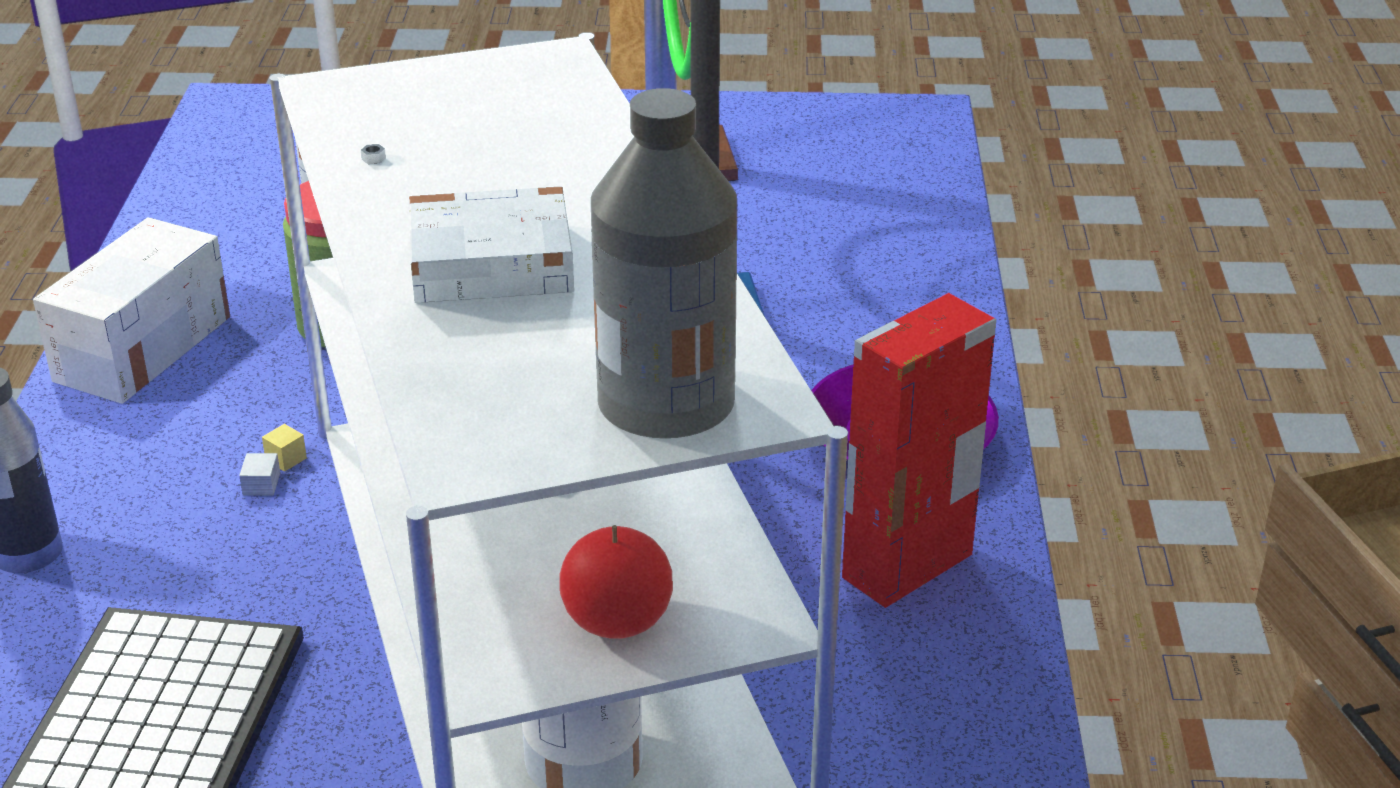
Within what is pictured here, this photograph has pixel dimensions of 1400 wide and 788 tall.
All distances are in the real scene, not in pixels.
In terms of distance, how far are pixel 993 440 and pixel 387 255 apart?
1.740ft

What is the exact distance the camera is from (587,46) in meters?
1.32

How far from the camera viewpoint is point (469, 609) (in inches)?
42.12

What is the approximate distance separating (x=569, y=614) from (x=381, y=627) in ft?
0.88

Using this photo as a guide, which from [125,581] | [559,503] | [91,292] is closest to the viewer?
[559,503]

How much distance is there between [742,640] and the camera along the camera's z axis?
3.444 feet

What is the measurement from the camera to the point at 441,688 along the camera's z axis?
972 mm

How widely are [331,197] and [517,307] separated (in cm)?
16.8

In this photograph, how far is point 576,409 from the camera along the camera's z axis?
0.98m

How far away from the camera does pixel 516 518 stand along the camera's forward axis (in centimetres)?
113.4

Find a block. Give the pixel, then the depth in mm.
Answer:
(259, 474), 1380 mm

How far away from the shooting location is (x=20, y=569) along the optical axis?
1.32 m

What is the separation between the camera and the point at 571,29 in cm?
424.0

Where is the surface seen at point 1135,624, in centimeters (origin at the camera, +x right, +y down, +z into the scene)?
(59.2, 31.3, 268.1)

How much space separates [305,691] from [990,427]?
0.52m

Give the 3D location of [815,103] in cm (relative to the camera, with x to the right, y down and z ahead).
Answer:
(11.0, -27.8, 188.7)

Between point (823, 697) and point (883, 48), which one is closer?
point (823, 697)

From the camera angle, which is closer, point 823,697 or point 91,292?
point 823,697
